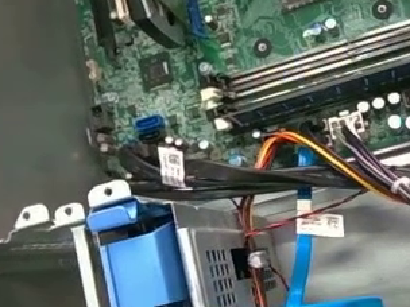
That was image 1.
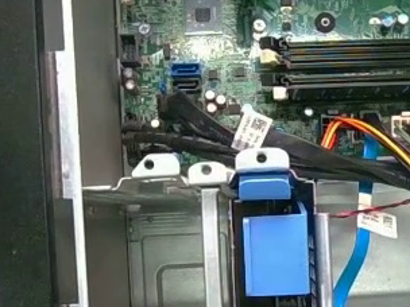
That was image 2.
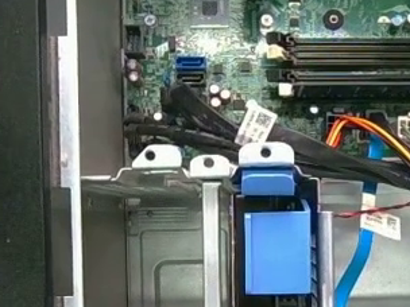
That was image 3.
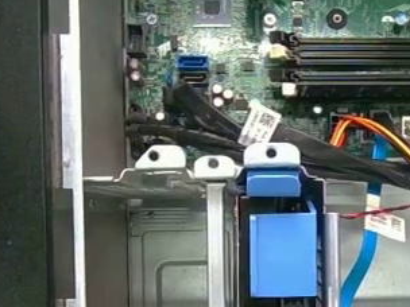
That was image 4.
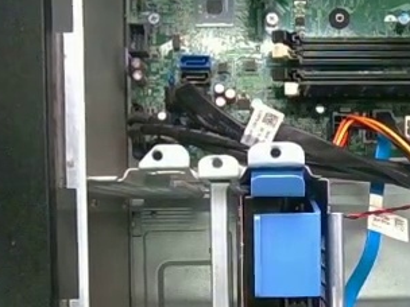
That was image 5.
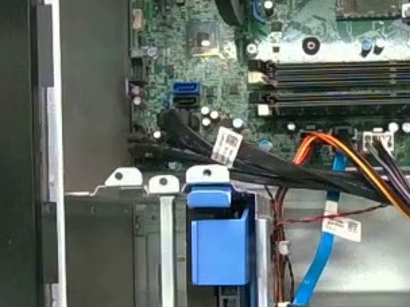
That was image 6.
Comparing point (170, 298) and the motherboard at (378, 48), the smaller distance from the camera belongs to point (170, 298).
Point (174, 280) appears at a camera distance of 8.7 inches.
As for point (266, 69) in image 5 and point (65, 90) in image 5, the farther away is point (266, 69) in image 5.
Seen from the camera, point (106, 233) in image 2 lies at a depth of 10.9 inches.
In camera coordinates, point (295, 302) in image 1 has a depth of 10.4 inches.
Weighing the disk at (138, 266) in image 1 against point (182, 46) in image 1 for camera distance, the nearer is the disk at (138, 266) in image 1.
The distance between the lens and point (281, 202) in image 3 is 6.9 inches.
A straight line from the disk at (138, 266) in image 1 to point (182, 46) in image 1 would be 7.8 inches long.
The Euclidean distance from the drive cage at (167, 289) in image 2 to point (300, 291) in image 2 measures 6.6 inches.
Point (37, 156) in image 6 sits 8.6 inches from the camera.
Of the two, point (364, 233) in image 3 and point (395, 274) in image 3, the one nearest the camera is point (364, 233) in image 3.
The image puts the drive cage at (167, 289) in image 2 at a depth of 12.7 inches.
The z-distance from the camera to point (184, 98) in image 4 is 10.5 inches.
